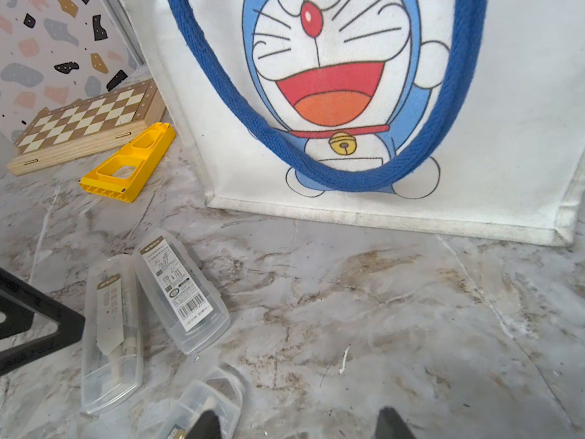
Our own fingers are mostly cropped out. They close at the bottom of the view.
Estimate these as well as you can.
Give me the in-plane correction for aiming the gripper at the canvas bag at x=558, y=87. Report lengths in inches. Number only. Count right and up as positive.
5.3, 2.8

Robot self-check: advance 3.1 inches in gripper direction; still short of the canvas bag?
Yes

